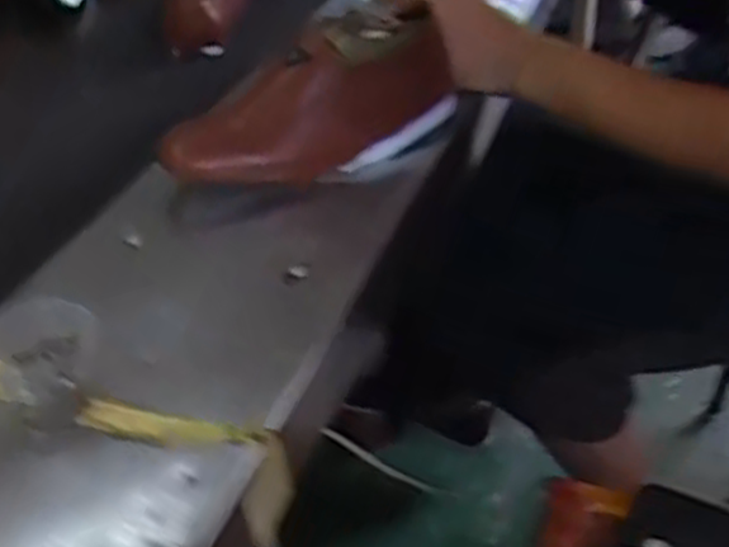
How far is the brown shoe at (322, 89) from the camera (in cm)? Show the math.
Edges: (180, 177), (431, 21)
Physical size parallel to the image plane ≈ 24.4 cm
Size in pixels = √((431 - 180)² + (177 - 21)²) = 296 px
Focal length ≈ 940 px
Distance from the camera = focal length · physical size / size in pixels = 940 · 24.4 / 296 = 77.5 cm
